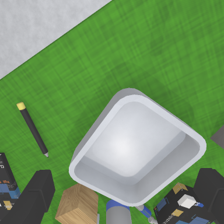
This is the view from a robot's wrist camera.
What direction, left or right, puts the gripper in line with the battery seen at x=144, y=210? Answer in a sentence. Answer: Measured against the claw, the battery seen at x=144, y=210 lies right.
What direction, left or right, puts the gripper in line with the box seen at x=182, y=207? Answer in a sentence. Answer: Measured against the claw, the box seen at x=182, y=207 lies right.
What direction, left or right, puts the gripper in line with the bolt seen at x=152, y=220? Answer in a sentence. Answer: Measured against the claw, the bolt seen at x=152, y=220 lies right.
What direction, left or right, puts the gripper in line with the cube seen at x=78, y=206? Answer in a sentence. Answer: Measured against the claw, the cube seen at x=78, y=206 lies left.
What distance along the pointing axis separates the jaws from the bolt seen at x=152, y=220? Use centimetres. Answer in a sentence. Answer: Ignoring sideways offset, the bolt seen at x=152, y=220 is ahead of the fingertips along the tool axis by 9.3 cm.
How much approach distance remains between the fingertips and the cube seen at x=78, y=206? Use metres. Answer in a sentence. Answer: Only counting the approach direction, the cube seen at x=78, y=206 is forward of the fingertip plane by 0.060 m.
